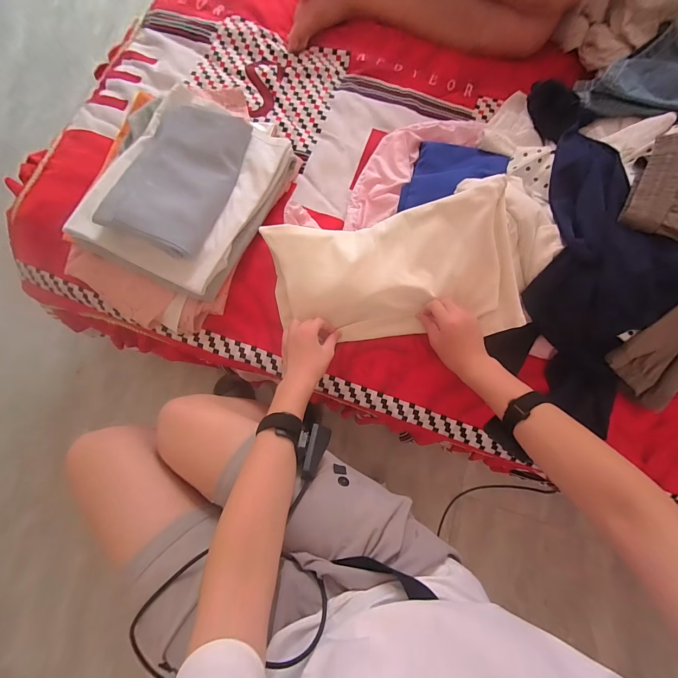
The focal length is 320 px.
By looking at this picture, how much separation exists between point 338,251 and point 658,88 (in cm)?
66.2

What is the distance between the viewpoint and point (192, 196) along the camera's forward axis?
521mm

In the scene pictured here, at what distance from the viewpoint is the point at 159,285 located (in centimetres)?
55.1

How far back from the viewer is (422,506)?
95.7 cm

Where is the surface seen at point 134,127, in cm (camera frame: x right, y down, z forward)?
(-35.4, -36.6, 55.5)

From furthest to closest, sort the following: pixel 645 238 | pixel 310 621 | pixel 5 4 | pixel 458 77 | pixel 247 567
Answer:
pixel 5 4
pixel 458 77
pixel 645 238
pixel 310 621
pixel 247 567

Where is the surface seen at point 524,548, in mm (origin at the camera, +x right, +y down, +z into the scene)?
(539, 610, 934)

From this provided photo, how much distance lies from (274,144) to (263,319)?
31.7 centimetres

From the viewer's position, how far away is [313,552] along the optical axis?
397 millimetres

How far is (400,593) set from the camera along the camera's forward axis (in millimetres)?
340

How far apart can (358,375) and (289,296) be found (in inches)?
7.47

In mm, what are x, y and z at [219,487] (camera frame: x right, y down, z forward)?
(-163, 203, 438)

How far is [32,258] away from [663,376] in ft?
3.56

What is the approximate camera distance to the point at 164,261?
499mm

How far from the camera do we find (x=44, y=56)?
3.952 feet

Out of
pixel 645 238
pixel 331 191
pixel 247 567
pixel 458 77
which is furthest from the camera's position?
pixel 458 77

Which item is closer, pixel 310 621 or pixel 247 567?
pixel 247 567

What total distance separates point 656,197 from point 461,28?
521 millimetres

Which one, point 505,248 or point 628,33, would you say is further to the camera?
point 628,33

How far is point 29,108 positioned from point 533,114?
1.69m

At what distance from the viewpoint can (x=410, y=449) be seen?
99.4 cm

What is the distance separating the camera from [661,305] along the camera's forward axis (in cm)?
46.6

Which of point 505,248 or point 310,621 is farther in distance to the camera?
point 505,248
